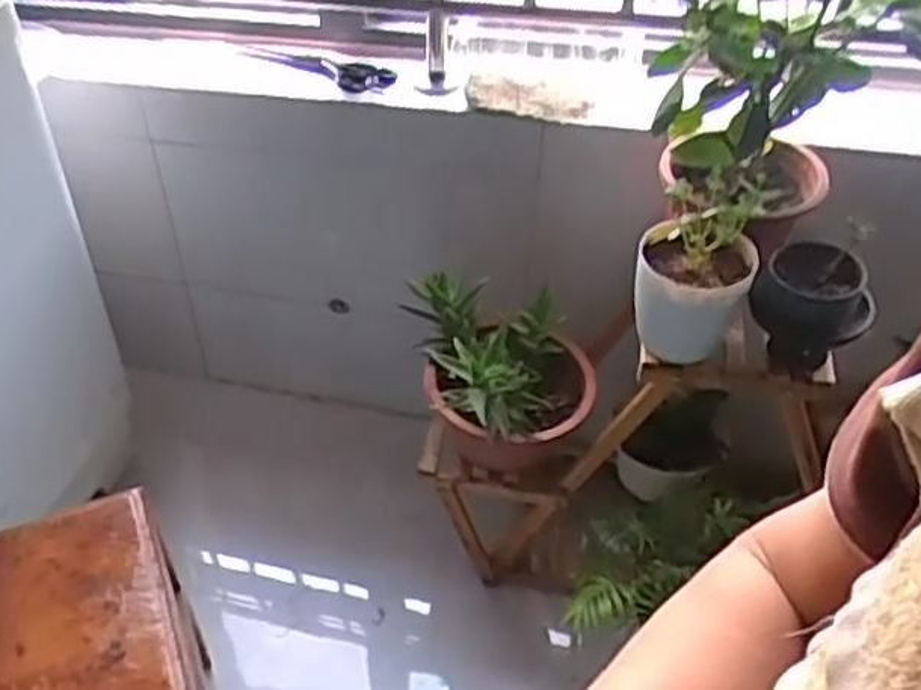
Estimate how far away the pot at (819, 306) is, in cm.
115.4
